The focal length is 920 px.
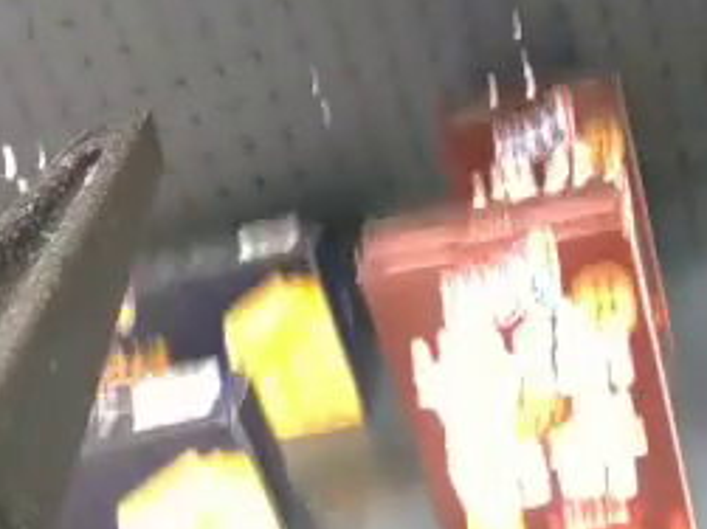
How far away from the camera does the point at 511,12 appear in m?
0.50

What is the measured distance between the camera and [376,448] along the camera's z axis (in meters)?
0.47

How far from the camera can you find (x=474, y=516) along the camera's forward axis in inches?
13.34

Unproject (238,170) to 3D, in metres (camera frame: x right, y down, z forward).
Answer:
(-0.067, -0.057, 0.561)

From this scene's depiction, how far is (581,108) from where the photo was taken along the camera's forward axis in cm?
43.7

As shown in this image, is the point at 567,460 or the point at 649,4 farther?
the point at 649,4

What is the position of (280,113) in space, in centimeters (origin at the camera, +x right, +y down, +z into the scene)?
(-4.1, -8.9, 54.4)

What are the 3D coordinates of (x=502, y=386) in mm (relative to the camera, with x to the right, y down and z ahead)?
(51, 41, 314)

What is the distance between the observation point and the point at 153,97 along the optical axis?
1.808 feet

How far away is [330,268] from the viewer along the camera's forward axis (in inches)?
19.28

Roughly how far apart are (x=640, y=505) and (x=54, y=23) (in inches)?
16.32

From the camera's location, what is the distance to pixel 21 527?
0.09 metres

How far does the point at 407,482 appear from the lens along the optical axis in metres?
0.44

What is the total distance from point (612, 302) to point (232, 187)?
31.8cm

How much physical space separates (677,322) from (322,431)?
20.0 centimetres

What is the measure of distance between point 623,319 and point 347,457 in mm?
212

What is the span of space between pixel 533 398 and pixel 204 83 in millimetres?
312

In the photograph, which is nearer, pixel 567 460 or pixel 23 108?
pixel 567 460

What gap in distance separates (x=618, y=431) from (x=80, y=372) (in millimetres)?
248

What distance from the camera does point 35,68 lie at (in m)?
0.56

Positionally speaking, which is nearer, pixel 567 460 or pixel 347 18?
pixel 567 460
